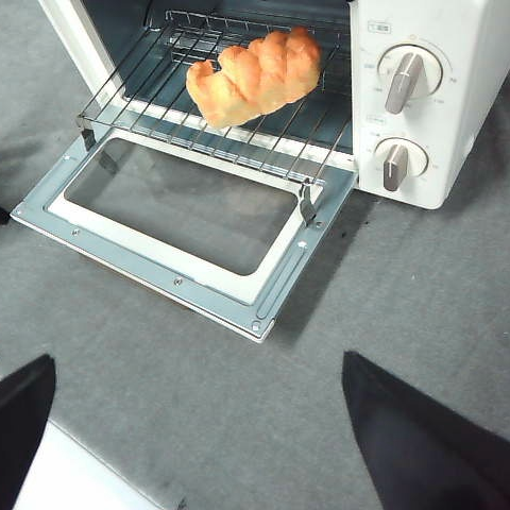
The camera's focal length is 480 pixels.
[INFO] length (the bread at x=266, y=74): 10.3cm.
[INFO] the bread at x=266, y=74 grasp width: 5.2cm.
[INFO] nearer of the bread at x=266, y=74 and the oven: The bread.
